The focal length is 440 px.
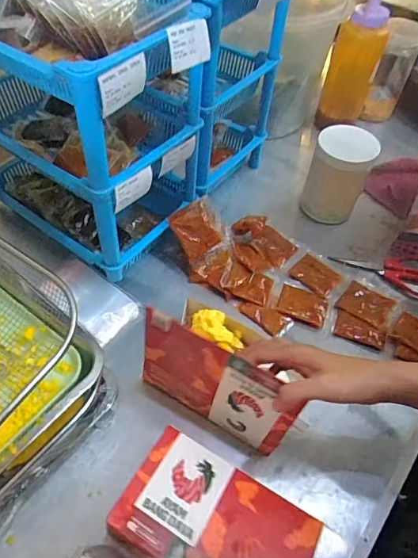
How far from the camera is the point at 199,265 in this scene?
25.10 inches

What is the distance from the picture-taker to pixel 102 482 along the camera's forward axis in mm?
481

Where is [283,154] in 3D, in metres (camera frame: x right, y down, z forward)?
(0.133, -0.223, 0.801)

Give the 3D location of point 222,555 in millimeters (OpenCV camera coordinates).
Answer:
(11, 242, 395)

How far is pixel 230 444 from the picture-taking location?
516 mm

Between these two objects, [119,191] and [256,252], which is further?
[256,252]

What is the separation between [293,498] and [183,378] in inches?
6.85

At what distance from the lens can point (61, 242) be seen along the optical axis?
0.627 meters

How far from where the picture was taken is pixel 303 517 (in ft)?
1.414

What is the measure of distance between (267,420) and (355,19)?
67.5cm

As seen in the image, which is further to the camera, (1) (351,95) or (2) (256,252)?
(1) (351,95)

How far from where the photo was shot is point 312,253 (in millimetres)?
687

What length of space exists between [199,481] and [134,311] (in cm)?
24.0

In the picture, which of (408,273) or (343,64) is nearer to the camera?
(408,273)

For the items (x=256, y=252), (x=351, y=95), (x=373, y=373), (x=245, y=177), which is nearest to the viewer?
(x=373, y=373)

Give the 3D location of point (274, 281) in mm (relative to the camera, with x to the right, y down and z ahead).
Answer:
(94, 3, 652)

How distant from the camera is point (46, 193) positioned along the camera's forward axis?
67.4cm

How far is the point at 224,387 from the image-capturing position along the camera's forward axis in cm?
45.1

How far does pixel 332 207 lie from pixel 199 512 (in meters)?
0.496

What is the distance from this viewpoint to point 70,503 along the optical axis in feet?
1.520

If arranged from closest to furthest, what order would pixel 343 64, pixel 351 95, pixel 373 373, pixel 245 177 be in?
pixel 373 373 → pixel 245 177 → pixel 343 64 → pixel 351 95

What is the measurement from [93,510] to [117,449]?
0.065 meters

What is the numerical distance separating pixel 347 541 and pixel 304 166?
573mm
